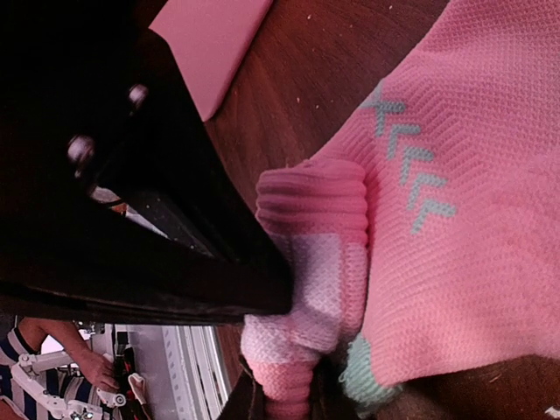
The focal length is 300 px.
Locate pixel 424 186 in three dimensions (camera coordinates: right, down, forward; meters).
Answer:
(0.034, -0.005, 0.066)

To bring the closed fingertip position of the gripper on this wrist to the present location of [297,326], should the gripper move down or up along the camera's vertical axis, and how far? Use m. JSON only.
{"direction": "up", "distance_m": 0.024}

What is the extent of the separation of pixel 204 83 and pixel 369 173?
0.159m

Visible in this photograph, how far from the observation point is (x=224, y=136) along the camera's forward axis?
0.637 feet

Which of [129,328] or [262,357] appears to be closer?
[262,357]

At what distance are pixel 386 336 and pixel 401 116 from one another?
55 mm

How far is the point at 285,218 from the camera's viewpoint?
0.269ft

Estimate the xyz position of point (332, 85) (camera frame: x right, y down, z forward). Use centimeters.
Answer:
(1.9, -4.9, 11.1)

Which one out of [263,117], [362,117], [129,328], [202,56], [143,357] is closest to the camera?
[362,117]

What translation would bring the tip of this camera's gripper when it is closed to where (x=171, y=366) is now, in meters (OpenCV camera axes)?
(-0.107, 0.092, 0.143)

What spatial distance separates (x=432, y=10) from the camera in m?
0.073

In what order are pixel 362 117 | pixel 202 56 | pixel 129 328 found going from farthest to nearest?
1. pixel 129 328
2. pixel 202 56
3. pixel 362 117

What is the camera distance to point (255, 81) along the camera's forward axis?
16.7cm

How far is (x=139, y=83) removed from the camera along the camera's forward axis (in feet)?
0.181

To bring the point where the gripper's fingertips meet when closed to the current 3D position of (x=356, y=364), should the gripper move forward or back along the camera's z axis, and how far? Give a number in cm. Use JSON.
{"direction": "back", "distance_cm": 2.5}

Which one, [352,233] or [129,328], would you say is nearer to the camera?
[352,233]

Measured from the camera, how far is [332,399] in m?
0.062

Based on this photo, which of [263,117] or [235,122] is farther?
[235,122]

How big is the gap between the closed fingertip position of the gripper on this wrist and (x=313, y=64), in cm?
12.3

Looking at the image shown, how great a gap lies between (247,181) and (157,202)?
88 mm

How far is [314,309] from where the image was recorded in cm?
7.4

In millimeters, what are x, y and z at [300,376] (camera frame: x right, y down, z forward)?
(4, 43, 68)

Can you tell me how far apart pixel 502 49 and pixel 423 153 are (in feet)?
0.110

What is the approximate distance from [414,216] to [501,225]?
0.074ft

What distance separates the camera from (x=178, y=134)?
6.5cm

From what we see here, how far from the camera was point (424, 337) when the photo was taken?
2.09 inches

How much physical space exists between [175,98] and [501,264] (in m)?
0.079
